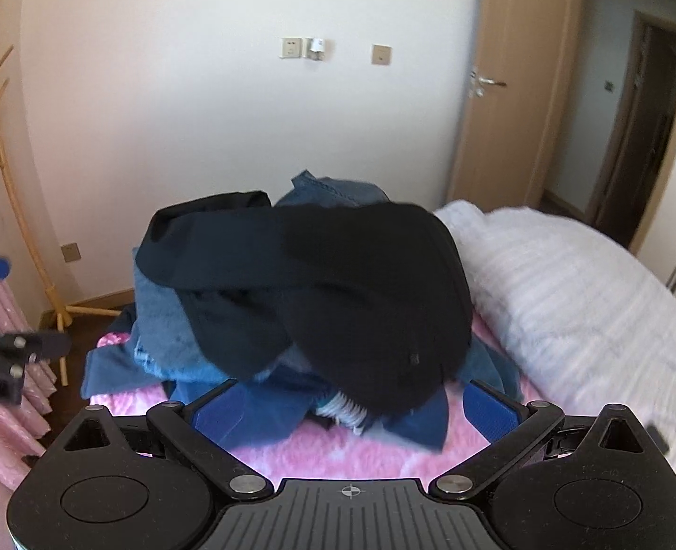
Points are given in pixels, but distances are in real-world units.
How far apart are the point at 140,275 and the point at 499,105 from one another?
1361mm

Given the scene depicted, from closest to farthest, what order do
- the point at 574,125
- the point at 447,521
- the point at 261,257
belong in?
the point at 447,521
the point at 261,257
the point at 574,125

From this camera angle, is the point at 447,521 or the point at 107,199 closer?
the point at 447,521

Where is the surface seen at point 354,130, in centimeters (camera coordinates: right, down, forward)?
(5.8, -50.5, 115.4)

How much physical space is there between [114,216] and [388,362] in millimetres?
1103

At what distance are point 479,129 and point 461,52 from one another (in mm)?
318

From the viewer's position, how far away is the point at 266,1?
0.796 m

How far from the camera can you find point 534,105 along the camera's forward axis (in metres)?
1.211

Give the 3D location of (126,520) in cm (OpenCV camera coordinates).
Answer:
(-3.6, 4.0, 3.9)

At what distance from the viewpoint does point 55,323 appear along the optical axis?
1.056 metres

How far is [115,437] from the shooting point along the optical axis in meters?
0.062

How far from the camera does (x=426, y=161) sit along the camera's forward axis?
1313mm

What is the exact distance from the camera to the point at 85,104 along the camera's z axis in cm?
77.3

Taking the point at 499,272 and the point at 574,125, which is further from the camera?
the point at 574,125

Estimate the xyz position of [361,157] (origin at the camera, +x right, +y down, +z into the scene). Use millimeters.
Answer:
(84, -427, 1224)

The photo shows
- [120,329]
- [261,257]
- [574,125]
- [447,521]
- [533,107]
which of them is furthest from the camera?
[574,125]

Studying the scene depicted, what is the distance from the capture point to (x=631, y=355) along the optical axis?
0.480 metres

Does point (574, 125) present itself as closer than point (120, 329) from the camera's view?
No

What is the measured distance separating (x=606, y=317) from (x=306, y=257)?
60.7 centimetres

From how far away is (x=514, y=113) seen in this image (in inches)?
47.71

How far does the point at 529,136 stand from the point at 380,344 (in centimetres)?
140.7

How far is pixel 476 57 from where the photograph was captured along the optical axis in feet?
3.431

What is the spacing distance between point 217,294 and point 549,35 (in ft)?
5.294
